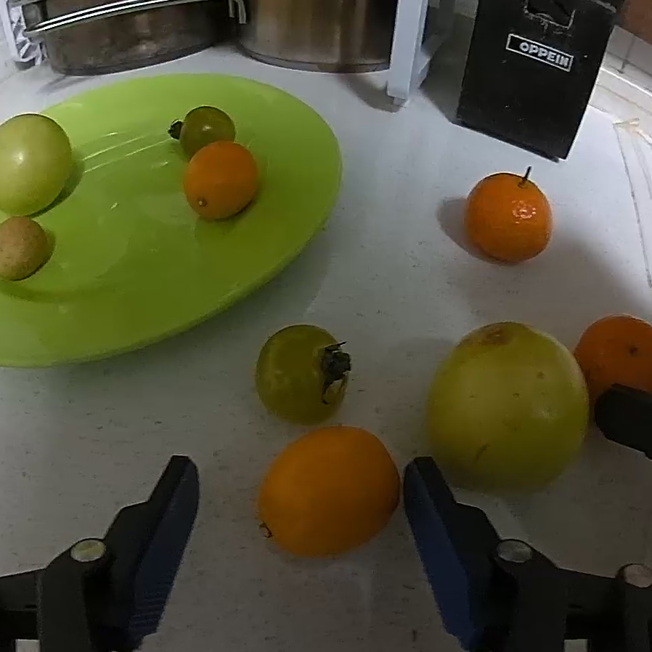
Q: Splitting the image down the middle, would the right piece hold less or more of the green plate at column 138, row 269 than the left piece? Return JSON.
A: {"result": "less"}
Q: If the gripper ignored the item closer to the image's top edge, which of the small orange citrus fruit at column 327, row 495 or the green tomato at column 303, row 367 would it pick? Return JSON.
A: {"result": "the small orange citrus fruit"}
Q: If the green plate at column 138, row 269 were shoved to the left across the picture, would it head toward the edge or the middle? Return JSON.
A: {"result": "the edge"}
